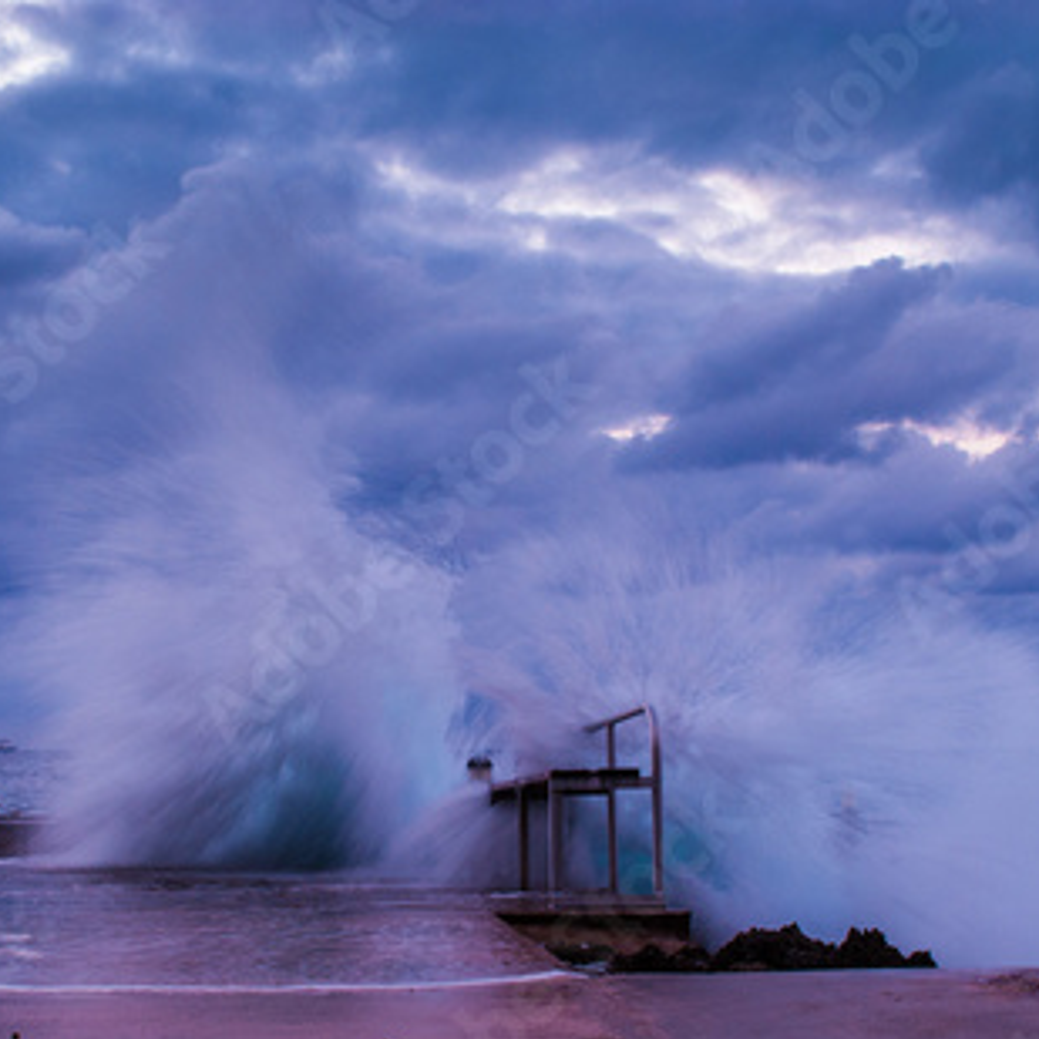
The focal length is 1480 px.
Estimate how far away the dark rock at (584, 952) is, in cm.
786.3
